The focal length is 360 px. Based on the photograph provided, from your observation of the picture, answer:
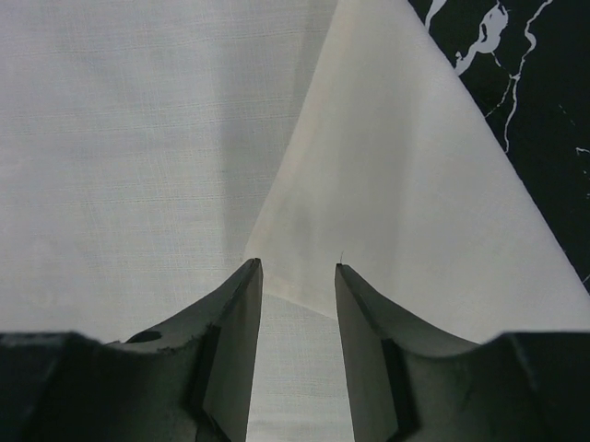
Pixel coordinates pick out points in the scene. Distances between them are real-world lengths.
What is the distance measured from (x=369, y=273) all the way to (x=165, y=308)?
4.39 inches

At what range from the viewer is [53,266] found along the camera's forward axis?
0.197 meters

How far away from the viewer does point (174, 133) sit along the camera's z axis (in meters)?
0.180

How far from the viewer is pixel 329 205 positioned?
0.594 ft

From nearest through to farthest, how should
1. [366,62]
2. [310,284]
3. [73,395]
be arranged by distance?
1. [73,395]
2. [366,62]
3. [310,284]

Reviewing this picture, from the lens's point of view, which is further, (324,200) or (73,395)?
(324,200)

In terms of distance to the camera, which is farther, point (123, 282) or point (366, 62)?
point (123, 282)

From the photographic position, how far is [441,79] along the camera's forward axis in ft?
0.549

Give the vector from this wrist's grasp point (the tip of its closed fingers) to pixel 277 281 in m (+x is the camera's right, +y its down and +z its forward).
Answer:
(-0.010, 0.010, 0.041)

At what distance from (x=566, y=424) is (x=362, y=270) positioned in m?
0.157

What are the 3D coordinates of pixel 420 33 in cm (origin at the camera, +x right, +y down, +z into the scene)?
(5.6, -8.8, 16.4)

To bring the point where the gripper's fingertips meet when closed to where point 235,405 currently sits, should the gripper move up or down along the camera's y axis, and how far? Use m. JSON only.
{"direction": "down", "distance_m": 0.032}

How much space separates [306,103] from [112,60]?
98 millimetres

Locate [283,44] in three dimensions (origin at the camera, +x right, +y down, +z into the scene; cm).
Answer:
(-0.7, -8.5, 16.9)

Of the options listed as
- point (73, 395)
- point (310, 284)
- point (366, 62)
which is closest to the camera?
point (73, 395)

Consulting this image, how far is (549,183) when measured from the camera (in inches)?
6.80

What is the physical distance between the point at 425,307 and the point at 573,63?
0.133 metres

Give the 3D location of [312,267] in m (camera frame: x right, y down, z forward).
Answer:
(0.007, 0.022, 0.187)

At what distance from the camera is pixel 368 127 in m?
0.173

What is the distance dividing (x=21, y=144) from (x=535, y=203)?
262 mm

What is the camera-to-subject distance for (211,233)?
187mm

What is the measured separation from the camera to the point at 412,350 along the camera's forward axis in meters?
0.062

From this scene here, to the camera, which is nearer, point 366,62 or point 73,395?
point 73,395

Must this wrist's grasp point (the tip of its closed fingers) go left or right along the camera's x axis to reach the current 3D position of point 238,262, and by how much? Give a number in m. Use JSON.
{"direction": "left", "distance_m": 0.030}

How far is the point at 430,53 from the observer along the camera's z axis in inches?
6.52

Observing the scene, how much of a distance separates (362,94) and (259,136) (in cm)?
5.3

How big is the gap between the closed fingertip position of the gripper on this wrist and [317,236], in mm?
39
